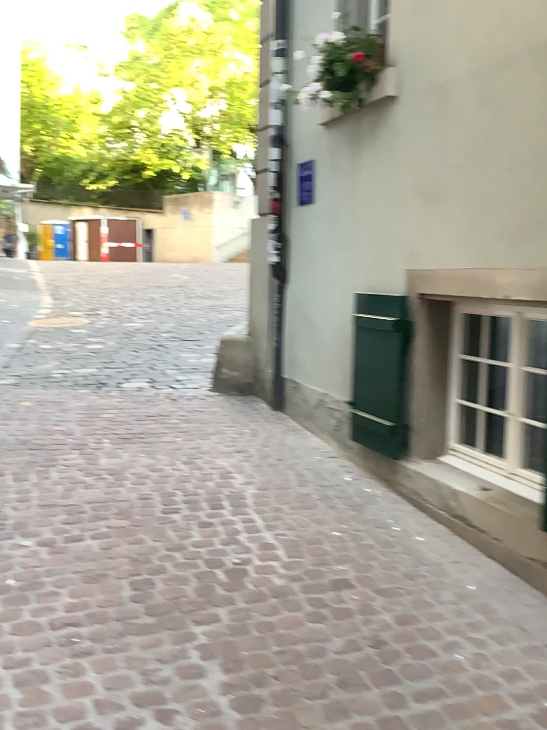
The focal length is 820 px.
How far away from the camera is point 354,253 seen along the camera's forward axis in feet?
15.9

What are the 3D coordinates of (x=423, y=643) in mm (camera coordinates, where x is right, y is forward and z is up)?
(490, 2702, -908)

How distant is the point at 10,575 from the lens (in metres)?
3.12

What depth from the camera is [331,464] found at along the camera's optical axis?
471cm

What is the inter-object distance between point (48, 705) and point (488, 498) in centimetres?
205

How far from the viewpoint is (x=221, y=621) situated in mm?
2815

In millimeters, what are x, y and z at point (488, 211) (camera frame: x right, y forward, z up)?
(934, 3514, 666)

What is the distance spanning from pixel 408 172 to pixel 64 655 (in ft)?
9.24

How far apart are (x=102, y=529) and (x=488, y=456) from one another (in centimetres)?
186

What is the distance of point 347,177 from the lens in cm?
491

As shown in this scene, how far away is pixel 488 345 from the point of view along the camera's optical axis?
160 inches

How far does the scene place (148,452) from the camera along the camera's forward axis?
15.6 ft

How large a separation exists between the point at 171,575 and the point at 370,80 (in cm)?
278

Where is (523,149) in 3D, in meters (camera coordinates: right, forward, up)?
(1.01, 3.26, 0.87)

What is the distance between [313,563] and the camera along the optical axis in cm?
330

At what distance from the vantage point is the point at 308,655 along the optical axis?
261 cm
